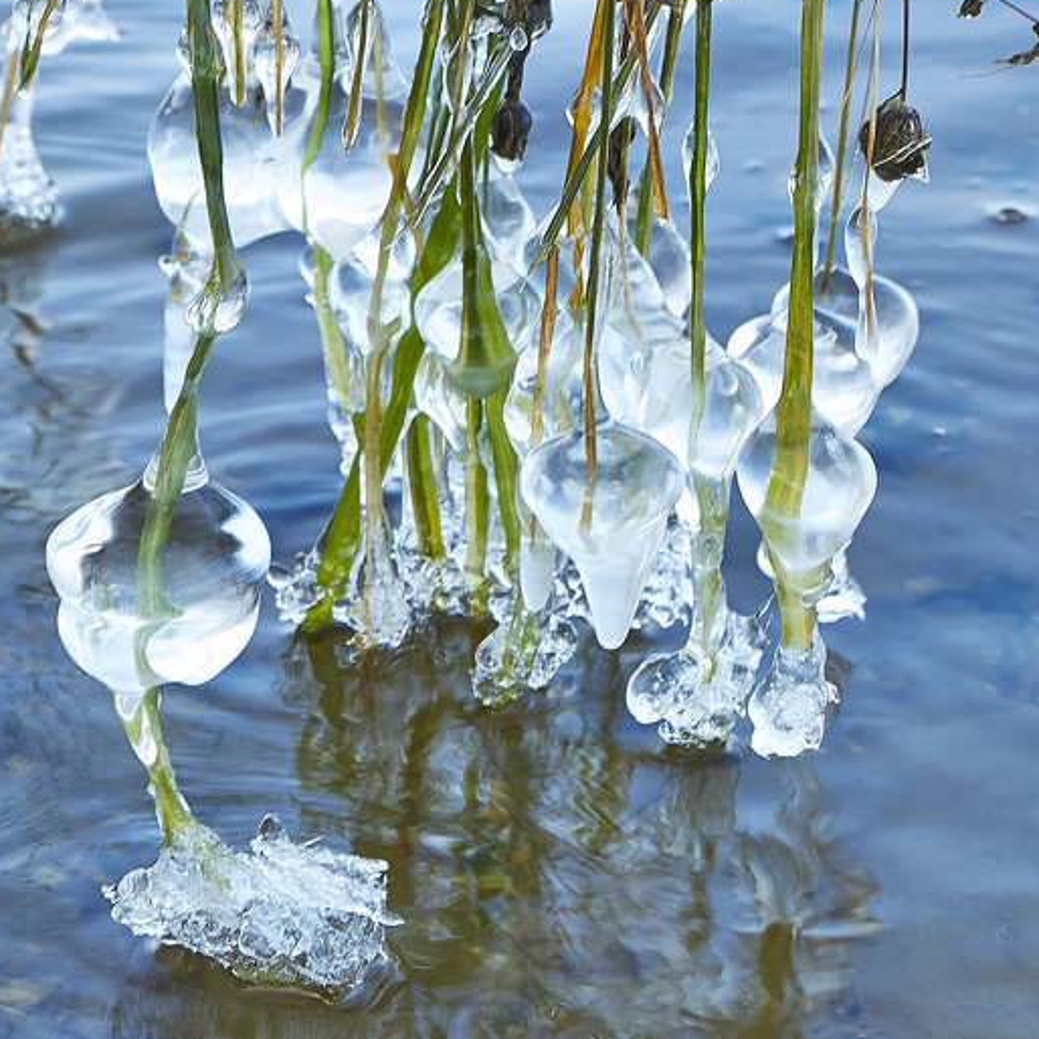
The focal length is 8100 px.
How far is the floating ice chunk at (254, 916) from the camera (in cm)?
185.7
